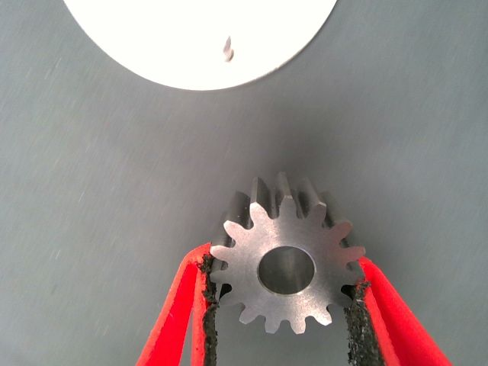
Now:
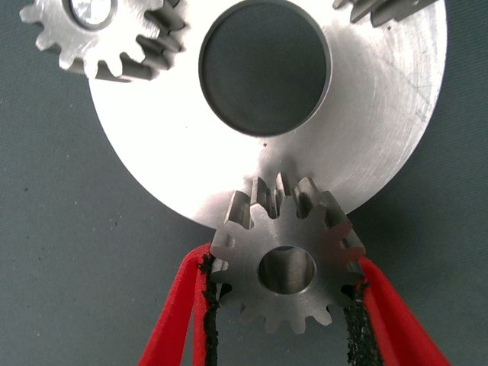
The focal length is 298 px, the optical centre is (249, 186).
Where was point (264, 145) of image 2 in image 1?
moved
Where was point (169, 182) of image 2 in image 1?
[115, 23]
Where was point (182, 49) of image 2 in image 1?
out of view
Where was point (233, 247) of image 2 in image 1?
moved
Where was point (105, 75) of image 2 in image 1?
out of view
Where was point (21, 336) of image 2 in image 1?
out of view
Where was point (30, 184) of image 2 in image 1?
out of view
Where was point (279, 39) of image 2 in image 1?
out of view
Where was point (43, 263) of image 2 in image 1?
out of view
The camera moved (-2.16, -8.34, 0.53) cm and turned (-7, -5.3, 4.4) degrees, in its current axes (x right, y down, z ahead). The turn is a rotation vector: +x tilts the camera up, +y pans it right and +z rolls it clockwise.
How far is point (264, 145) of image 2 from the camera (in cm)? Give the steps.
In image 1: it moved, so can't triangulate
Estimated depth ≈ 11.7 cm
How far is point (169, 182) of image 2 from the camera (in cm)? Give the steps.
In image 1: (115, 23)
Lens distortion: small
Corrected for the turn = (115, 23) rotated by (7, 5.3, -4.4) degrees = (125, -10)
Parallax in y = -10 - 182 = -192 px
Pixels from centre = -10 - 186 = -196 px
Depth = (focal length × move down - pixels from centre × move ahead) / parallax = (298 × (-8.34) - (-196) × 0.53) / (-192) = (-2485.32 - (-103.88)) / (-192) = -2381.44 / (-192) = 12.4 cm
